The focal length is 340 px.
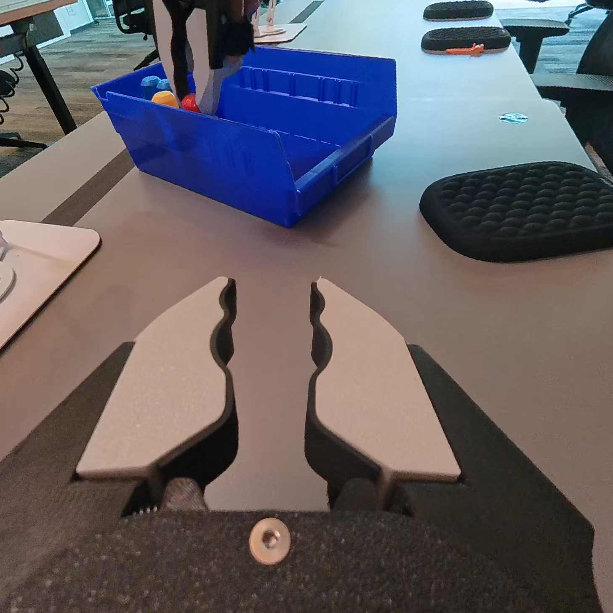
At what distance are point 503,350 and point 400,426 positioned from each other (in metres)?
0.220

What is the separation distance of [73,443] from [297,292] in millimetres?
241

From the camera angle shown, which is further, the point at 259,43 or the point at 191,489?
the point at 259,43

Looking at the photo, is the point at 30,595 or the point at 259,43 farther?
the point at 259,43

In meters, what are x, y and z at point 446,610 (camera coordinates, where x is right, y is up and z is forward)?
(0.017, -0.039, 0.045)

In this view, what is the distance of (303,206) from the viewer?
1.092 ft

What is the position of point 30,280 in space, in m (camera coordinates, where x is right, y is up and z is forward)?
(-0.269, 0.026, 0.305)

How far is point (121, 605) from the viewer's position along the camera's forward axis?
0.040 metres

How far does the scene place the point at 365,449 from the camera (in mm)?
67

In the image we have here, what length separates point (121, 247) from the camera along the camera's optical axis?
342mm

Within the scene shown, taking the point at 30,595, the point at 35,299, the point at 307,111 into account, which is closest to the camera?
the point at 30,595

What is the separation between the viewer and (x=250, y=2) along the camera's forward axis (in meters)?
0.306

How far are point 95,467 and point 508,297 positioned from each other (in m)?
0.307

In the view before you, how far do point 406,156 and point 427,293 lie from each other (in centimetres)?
24.3

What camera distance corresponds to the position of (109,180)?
0.436 metres

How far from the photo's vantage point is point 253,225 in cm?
36.2

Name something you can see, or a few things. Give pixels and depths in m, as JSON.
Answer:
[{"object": "blue bin", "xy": [221, 165], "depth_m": 0.340}, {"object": "grey table", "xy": [440, 340], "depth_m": 0.262}, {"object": "red block", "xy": [189, 103], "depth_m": 0.334}]

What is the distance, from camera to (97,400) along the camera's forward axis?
71mm
